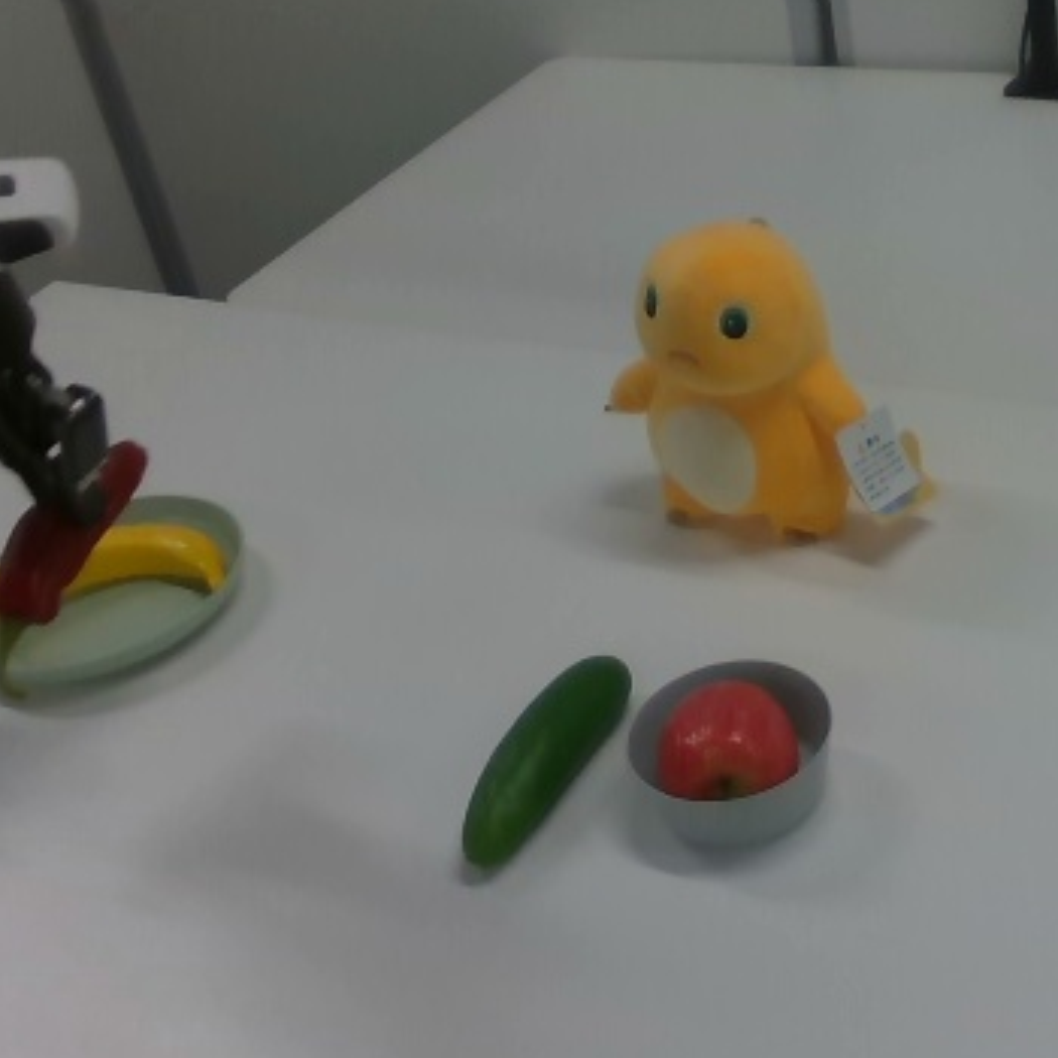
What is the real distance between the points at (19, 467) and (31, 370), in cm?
9.8
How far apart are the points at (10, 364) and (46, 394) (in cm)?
2.6
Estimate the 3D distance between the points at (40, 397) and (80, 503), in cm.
8.8
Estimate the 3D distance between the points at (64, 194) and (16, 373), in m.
0.107
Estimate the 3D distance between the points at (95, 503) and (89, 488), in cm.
1.1
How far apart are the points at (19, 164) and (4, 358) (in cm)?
10.5
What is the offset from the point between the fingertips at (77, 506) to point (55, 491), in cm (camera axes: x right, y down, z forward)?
-1.4, -0.9, 0.3
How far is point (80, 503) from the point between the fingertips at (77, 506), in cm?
2.7
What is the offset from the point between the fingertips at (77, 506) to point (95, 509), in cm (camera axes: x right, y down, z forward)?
2.0, 0.1, -2.3
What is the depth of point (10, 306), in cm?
100.1
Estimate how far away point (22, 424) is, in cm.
104.0
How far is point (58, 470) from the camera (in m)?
1.061
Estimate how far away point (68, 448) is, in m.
1.035
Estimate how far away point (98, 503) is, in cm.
109.3
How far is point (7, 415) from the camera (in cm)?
103.2
